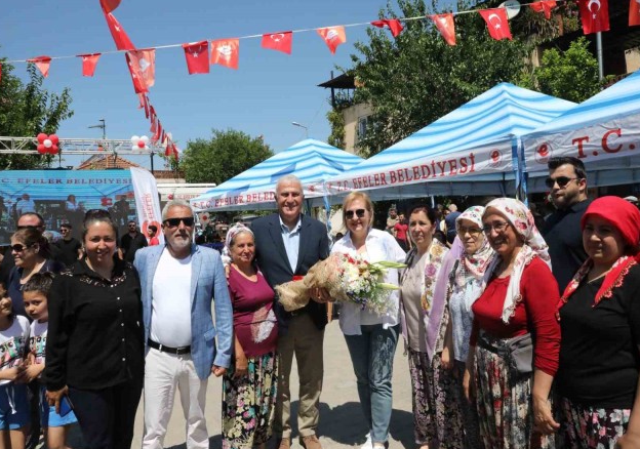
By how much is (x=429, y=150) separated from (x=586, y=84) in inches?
386

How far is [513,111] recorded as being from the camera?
18.6 feet

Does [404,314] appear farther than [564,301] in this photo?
Yes

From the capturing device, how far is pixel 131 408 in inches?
123

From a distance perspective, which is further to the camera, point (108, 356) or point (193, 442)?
point (193, 442)

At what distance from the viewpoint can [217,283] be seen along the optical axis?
11.2 feet

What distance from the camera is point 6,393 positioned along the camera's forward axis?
318 cm

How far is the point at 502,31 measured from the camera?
7.42m

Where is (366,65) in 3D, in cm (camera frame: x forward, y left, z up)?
(1771, -173, 592)

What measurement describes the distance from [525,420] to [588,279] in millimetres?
819

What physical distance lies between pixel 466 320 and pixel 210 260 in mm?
1806

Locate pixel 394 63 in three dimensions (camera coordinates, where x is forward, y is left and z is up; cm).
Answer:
(1652, -258, 560)

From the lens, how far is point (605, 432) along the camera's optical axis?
6.98 ft

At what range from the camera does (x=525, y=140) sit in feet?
15.3

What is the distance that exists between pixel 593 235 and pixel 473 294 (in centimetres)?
104

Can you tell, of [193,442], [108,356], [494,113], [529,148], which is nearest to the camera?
[108,356]

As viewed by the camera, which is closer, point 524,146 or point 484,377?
point 484,377

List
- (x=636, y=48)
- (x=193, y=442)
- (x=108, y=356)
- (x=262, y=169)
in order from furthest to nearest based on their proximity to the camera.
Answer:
(x=636, y=48)
(x=262, y=169)
(x=193, y=442)
(x=108, y=356)

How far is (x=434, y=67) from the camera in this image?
15743 mm

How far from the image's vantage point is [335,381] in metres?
5.78

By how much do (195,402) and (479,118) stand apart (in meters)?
4.79

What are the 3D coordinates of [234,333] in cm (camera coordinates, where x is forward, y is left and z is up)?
(358, 64, -82)

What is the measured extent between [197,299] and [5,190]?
481 inches
